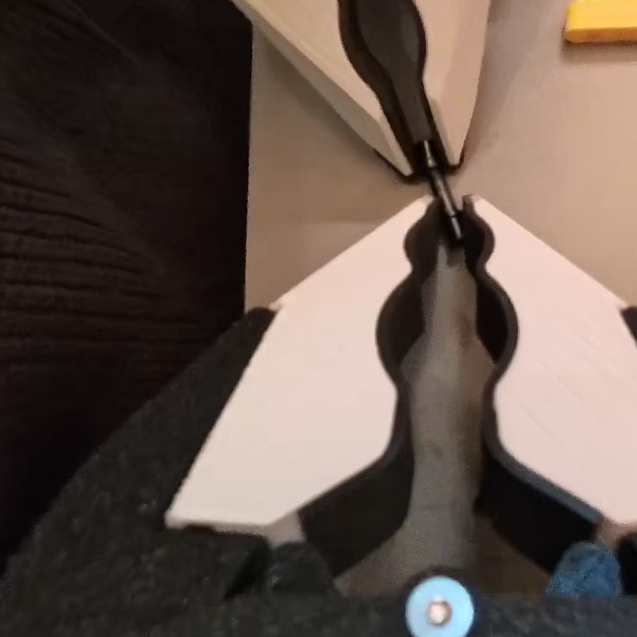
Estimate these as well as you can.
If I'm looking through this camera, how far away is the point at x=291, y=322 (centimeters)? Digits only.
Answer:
9.7
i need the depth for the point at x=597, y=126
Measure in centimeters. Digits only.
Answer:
13.2
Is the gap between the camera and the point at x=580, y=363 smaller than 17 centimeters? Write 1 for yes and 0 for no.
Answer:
1
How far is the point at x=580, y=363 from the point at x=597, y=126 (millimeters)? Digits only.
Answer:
85
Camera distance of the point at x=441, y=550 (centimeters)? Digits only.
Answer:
15.0
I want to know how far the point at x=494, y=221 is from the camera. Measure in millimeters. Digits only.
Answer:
114
